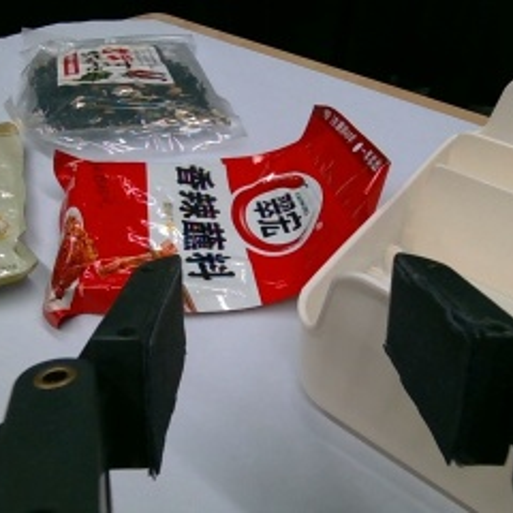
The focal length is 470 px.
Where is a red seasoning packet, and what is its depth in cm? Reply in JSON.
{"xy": [255, 214], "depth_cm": 31.4}
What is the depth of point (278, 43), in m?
1.642
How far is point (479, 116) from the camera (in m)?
0.493
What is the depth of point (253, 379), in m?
0.223
